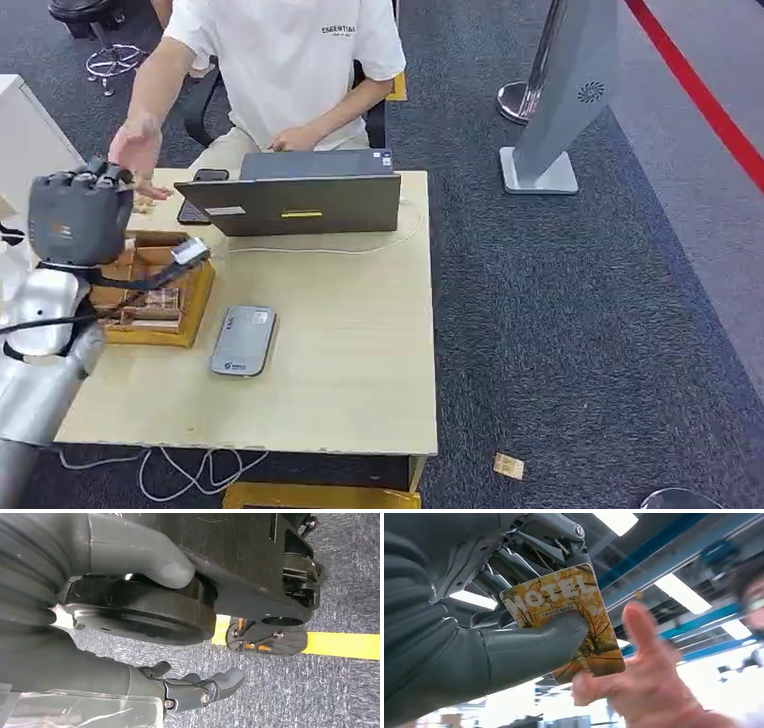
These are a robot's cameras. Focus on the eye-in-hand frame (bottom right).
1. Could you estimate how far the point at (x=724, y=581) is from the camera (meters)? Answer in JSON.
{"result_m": 1.51}
